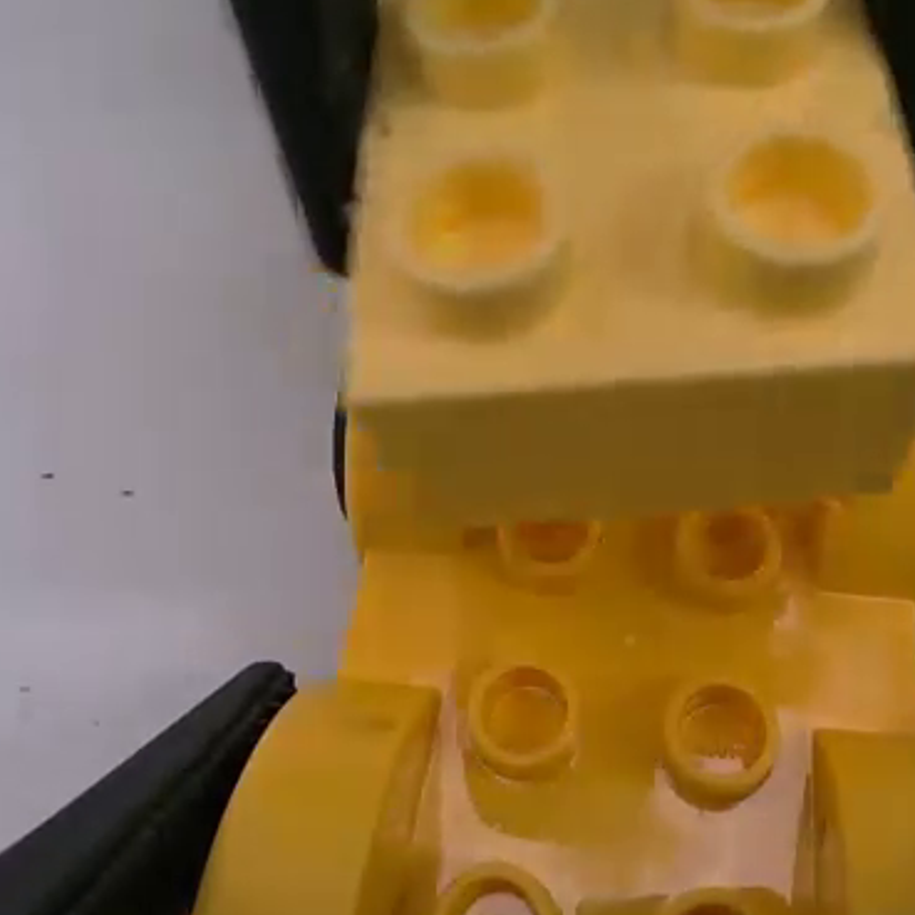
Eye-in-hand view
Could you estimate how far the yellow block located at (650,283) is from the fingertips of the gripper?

approx. 2.3 inches

